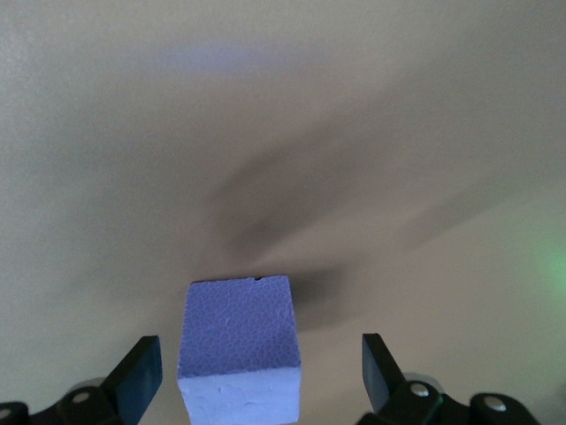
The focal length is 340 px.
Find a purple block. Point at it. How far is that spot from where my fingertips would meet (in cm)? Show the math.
Where the fingertips would meet: at (262, 338), depth: about 16.4 cm
Purple block: at (239, 371), depth: about 15.5 cm
Forward = object depth - fingertip depth = 15.5 - 16.4 = -0.9 cm
Right of the fingertips: about -1.0 cm
Down from the fingertips: about 1.2 cm
Total distance = sqrt(forward^2 + right^2 + down^2) = sqrt((-0.9)^2 + (-1.0)^2 + 1.2^2) = 1.8 cm
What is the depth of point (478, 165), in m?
0.18
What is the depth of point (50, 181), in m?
0.16
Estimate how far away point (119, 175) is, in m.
0.16
